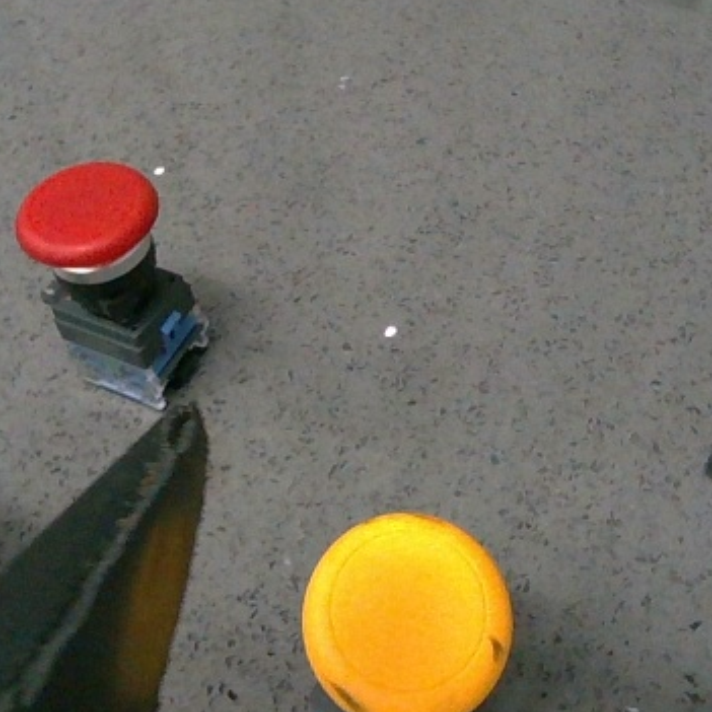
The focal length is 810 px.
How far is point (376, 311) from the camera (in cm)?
29.2
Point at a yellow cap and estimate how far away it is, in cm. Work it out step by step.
Location: (406, 619)
Opposite edges: (303, 617), (514, 617)
Apparent span = 514 - 303 = 211 px
Physical span ≈ 3.8 cm
Depth = focal length × physical span / apparent span = 810 × 3.8 / 211 = 14.6 cm
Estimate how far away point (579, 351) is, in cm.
28.0
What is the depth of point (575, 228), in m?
0.321
